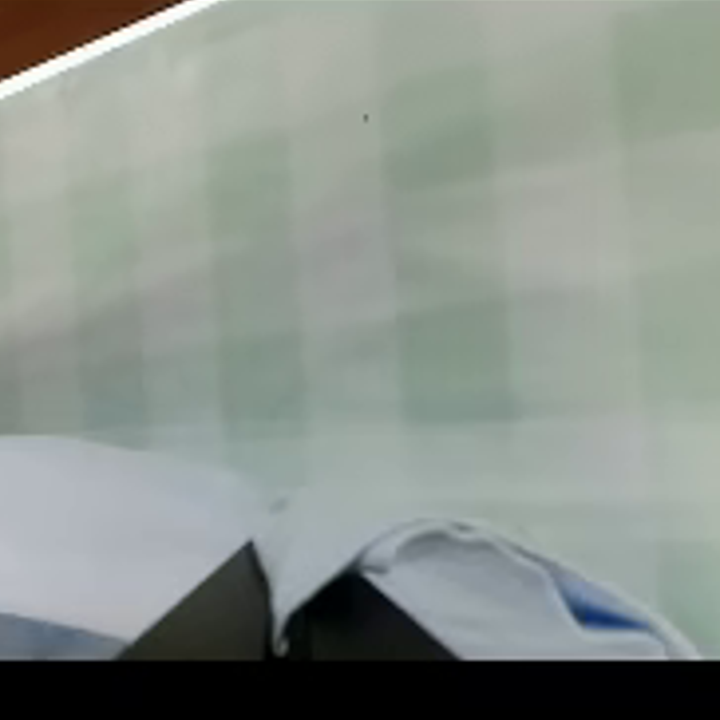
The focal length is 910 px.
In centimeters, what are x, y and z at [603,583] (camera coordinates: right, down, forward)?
(7.3, 6.8, 28.1)

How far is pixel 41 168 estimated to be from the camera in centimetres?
40.5

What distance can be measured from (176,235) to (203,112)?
0.164 feet

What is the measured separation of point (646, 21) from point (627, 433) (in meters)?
0.121

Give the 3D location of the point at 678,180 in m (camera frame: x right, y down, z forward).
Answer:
(0.091, -0.052, 0.273)

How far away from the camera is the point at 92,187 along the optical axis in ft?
1.277

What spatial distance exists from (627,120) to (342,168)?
9.8 centimetres

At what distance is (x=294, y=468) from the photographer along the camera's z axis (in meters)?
0.337

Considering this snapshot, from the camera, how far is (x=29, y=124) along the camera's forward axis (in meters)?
0.409

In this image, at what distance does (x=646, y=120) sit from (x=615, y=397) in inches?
3.23

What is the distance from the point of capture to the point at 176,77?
0.366 meters

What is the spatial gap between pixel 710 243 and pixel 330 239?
12.7cm

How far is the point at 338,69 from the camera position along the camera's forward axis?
32.9cm

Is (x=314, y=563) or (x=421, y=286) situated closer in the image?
(x=314, y=563)

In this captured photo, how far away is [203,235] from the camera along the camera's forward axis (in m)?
0.360

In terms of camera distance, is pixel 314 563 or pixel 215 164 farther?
pixel 215 164

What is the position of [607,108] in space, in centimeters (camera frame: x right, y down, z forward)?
(7.4, -7.6, 28.3)

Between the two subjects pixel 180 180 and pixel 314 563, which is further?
pixel 180 180

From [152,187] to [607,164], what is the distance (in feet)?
0.605

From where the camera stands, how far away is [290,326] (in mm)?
339

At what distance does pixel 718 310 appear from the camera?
267mm
